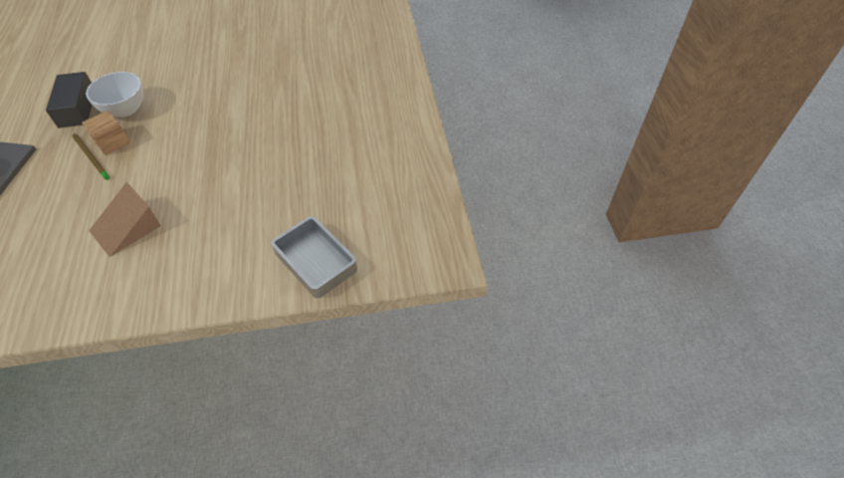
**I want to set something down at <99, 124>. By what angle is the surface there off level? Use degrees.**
around 0 deg

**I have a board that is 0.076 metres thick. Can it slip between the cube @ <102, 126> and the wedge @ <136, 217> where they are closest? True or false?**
true

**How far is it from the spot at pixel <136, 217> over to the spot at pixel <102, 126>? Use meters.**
around 0.200 metres

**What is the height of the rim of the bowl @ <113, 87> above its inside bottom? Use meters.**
around 0.041 metres

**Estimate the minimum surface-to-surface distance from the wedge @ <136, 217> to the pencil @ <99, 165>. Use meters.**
around 0.072 metres

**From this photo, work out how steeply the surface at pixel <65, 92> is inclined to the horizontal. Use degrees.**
around 0 deg

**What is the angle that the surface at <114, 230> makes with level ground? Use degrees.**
around 29 deg

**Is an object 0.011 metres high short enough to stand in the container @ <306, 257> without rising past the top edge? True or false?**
true

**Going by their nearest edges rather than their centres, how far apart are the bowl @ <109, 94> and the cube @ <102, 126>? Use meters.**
around 0.010 metres

